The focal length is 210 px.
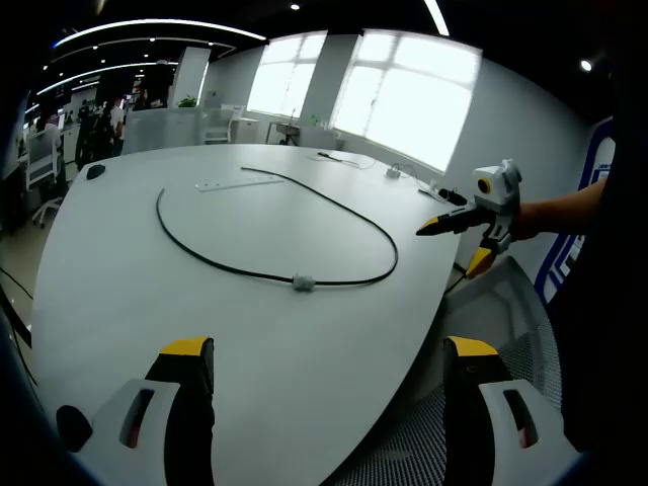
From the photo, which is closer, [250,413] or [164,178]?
[250,413]

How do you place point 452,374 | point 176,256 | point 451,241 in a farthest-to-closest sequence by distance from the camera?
1. point 451,241
2. point 176,256
3. point 452,374

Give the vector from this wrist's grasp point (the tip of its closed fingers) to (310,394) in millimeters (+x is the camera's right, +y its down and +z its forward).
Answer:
(-22, 99, 69)

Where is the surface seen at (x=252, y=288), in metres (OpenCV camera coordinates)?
(-0.107, 0.062, 0.287)

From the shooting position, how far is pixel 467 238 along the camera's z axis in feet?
7.00

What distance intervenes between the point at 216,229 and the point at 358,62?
10.933ft

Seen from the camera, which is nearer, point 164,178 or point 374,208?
point 164,178

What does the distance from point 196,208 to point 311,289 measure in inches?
12.53

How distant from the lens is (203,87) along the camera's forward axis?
13.750ft

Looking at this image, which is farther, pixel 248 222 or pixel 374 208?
pixel 374 208

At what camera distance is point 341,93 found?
260.3 centimetres

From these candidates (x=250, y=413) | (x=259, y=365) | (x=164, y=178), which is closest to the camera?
(x=250, y=413)

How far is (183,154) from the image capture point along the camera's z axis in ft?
2.33

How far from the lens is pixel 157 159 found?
603mm

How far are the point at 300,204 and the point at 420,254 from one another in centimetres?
35.5

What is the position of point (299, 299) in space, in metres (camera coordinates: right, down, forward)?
(-0.041, 0.078, 0.297)

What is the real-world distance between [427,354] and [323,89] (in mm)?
3596

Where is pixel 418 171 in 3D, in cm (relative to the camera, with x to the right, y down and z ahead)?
(107.4, -86.0, 226.9)

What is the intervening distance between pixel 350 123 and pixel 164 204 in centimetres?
292.5

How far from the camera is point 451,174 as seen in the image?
2.03 m

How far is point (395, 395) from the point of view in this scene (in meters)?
0.21

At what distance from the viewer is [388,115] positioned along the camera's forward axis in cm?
232.5

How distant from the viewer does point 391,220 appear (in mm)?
681

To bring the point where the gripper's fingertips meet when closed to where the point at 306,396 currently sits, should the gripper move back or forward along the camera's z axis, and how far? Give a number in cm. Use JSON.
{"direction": "forward", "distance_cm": 6.6}

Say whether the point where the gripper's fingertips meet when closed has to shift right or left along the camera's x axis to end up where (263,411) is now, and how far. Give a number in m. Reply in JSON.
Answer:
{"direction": "left", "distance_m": 0.065}

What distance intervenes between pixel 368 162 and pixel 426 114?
1212mm

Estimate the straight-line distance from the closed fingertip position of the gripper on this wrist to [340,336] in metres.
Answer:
0.16
